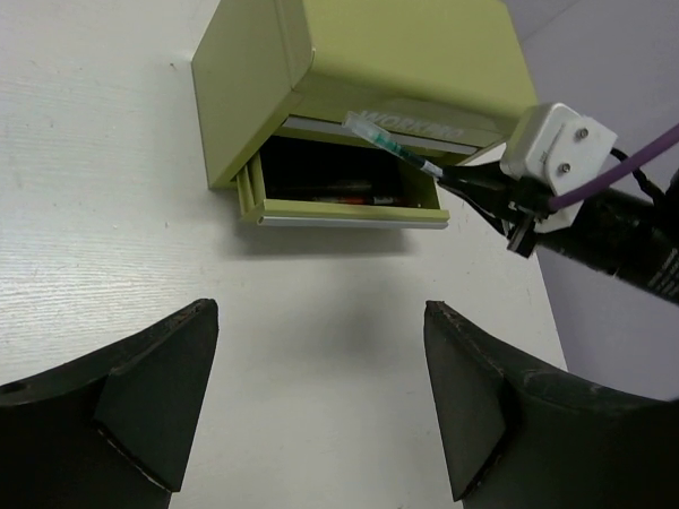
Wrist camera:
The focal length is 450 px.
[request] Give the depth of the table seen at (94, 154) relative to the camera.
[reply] 39.4 cm
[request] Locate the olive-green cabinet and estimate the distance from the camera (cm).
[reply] (400, 41), 34.5 cm
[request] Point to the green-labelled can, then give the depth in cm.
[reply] green-labelled can not found
